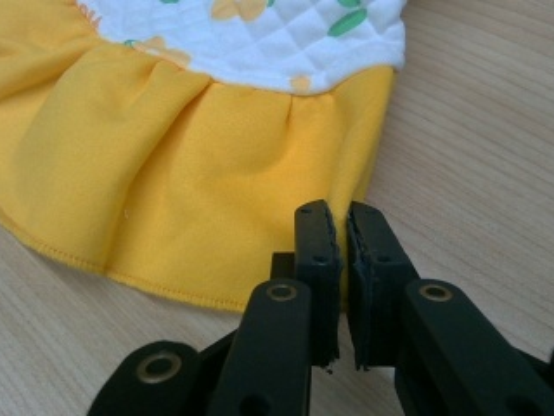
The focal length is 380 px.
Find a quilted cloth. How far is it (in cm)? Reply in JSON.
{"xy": [281, 45], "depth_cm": 13.5}
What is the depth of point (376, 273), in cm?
7.4
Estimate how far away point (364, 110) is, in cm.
11.2
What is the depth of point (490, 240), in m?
0.113
